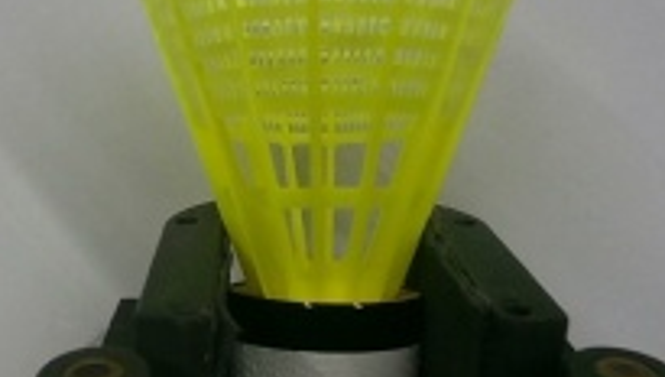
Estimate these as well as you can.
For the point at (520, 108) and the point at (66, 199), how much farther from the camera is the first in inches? 0.8
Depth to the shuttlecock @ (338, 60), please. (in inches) 2.6
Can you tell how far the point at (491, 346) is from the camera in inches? 2.8
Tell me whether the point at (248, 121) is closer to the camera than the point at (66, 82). Yep
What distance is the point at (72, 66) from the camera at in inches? 5.1
